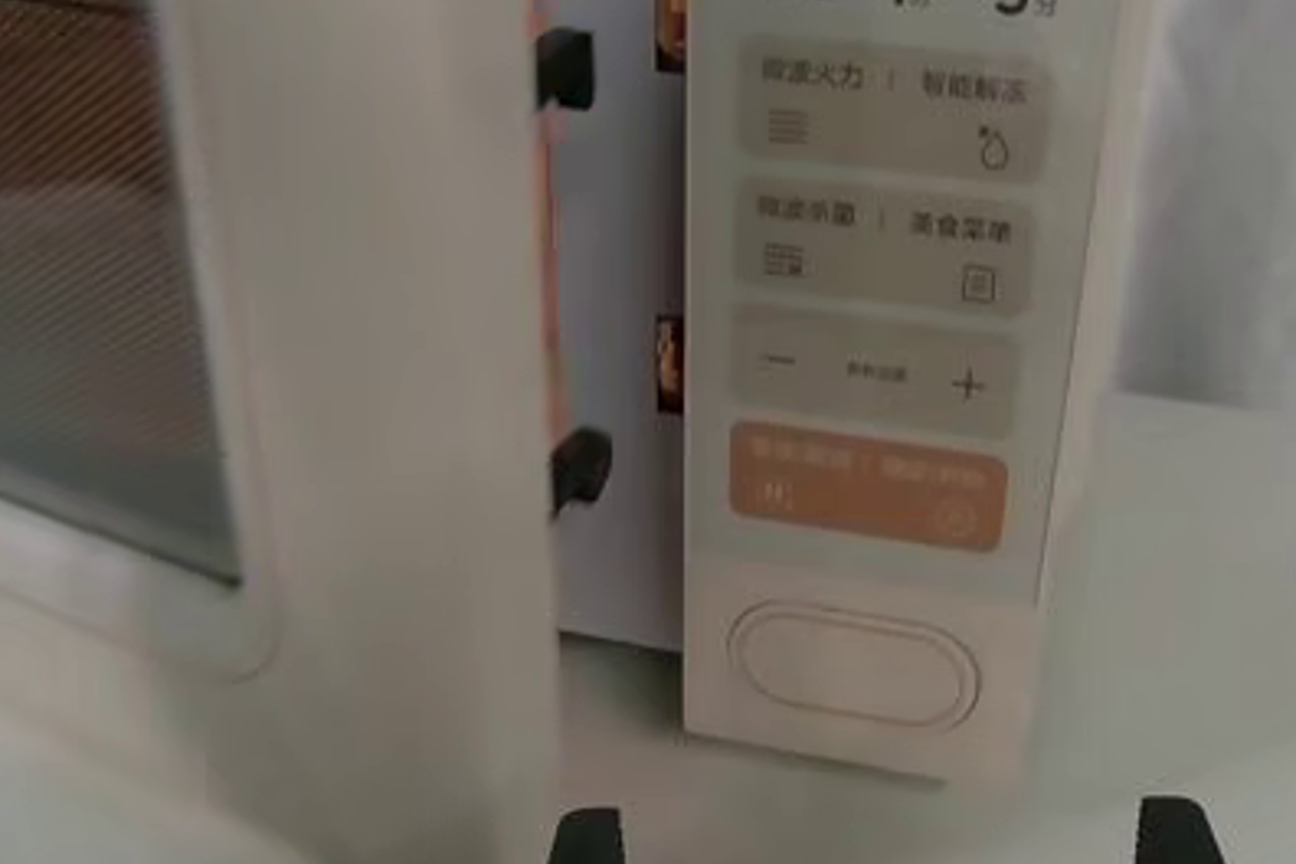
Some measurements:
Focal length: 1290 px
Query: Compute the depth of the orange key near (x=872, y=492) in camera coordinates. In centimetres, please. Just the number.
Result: 27.1
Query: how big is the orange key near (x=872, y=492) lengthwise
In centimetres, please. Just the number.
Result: 5.9
